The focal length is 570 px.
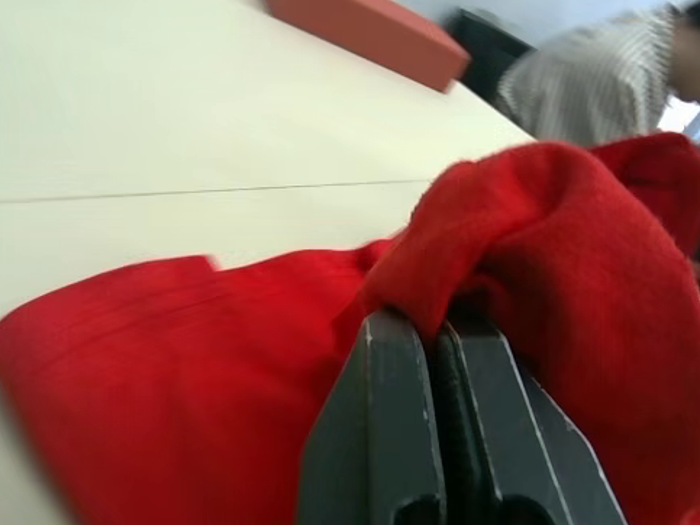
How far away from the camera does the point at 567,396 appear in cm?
8.1

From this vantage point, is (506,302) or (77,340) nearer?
(506,302)

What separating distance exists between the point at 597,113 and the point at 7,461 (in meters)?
0.960

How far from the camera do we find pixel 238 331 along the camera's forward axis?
0.186 meters

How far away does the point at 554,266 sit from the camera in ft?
0.269

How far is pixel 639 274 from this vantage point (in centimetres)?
8.3

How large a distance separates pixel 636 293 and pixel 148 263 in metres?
0.158

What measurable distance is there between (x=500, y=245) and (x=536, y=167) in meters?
0.018

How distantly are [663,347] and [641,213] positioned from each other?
2.1 cm

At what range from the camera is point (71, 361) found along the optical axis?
0.151 meters

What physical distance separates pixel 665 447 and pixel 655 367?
12 millimetres

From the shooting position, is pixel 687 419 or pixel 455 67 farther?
pixel 455 67

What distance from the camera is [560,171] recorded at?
0.093 m

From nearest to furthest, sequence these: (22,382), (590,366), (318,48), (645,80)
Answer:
(590,366)
(22,382)
(318,48)
(645,80)

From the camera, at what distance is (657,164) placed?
15.3 centimetres

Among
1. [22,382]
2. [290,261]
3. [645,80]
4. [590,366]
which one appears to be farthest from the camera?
[645,80]

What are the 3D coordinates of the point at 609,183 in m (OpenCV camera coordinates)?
(0.041, -0.012, 0.089)

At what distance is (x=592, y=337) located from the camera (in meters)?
0.080

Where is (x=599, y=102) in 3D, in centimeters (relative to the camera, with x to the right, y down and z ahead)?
(40.1, -25.7, 91.1)

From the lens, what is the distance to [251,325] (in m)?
0.191

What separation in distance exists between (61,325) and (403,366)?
124 millimetres

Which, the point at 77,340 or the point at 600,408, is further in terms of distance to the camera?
the point at 77,340

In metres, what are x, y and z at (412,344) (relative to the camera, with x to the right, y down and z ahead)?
(0.008, 0.011, 0.075)
